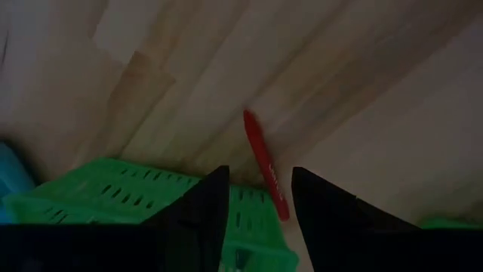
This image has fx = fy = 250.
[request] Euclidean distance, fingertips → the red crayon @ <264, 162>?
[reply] 4.7 cm
